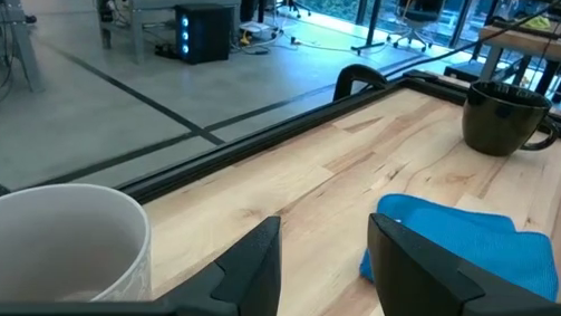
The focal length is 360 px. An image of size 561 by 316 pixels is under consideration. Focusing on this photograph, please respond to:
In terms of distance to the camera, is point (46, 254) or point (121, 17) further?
point (121, 17)

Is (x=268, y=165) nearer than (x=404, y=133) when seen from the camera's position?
Yes

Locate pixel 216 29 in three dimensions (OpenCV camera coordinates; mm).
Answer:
(-621, -1258, 3594)

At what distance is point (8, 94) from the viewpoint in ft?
8.440

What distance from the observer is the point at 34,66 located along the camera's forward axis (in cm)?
260.8

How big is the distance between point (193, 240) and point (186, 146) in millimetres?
1943

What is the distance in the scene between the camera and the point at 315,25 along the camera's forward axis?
5707 millimetres

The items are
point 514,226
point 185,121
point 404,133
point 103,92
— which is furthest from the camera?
point 103,92

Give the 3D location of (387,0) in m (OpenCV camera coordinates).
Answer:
(1.460, -2.136, 4.907)

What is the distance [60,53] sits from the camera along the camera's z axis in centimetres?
345.4

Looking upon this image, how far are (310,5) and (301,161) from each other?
560.0 centimetres

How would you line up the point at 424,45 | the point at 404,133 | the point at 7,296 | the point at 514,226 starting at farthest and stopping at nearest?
the point at 424,45, the point at 404,133, the point at 514,226, the point at 7,296

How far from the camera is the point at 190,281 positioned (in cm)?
6.5

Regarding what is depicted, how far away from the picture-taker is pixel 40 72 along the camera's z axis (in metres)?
2.988

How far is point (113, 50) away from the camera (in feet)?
12.054

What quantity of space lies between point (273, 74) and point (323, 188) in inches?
130.47

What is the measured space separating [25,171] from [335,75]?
112.89 inches

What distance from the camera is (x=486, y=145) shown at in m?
0.532

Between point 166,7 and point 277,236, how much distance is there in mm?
3735

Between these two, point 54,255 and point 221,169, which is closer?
point 54,255

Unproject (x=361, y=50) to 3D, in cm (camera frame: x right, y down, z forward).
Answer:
(105.3, -137.7, 466.0)

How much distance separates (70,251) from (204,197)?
15.7cm

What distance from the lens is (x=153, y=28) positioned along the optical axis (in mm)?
3996
